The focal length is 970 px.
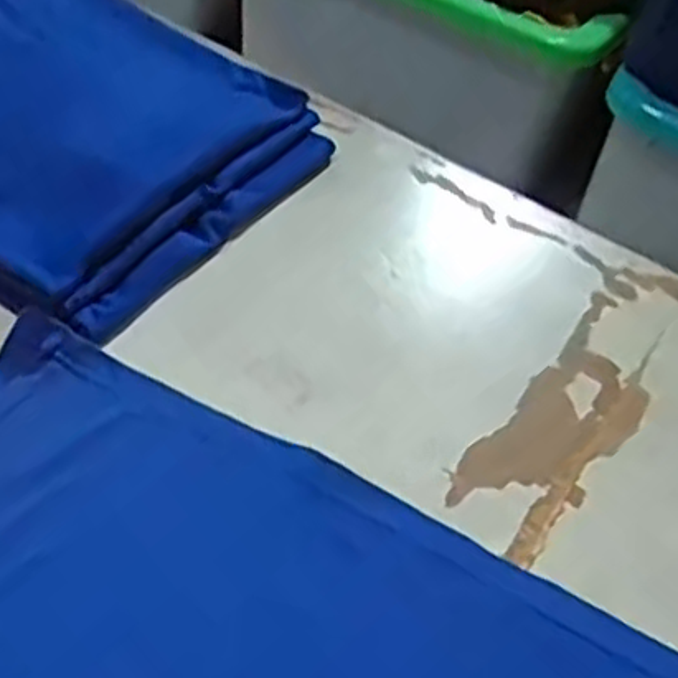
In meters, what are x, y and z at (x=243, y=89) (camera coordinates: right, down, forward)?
(-0.072, -0.184, 0.725)

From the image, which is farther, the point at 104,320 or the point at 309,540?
the point at 104,320

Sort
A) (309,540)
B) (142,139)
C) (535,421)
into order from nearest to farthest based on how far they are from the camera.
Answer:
(309,540)
(535,421)
(142,139)

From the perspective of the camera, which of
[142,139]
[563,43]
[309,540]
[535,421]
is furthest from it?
[563,43]

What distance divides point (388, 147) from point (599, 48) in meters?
0.962

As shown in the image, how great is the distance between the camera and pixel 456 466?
0.571m

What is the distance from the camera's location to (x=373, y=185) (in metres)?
0.731

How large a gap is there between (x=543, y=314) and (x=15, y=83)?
398 millimetres

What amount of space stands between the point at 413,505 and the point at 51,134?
0.348m

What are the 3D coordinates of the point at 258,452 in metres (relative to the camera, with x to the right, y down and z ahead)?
(-0.046, 0.065, 0.551)

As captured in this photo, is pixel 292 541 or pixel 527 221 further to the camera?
pixel 527 221

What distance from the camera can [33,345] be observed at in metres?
0.574

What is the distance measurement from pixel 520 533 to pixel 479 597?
0.052 meters

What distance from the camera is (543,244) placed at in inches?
27.76

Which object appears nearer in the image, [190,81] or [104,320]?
[104,320]

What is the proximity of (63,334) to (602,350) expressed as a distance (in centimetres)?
34.2

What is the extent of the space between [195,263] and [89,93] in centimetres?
15.0

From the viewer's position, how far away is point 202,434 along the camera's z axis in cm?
55.7

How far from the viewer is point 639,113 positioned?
1.507 meters

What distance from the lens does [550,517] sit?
56.0 cm

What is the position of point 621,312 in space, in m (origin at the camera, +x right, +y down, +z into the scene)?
(0.187, -0.017, 0.671)

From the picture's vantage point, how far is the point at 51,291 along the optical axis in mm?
567

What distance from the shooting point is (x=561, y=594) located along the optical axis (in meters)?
0.523
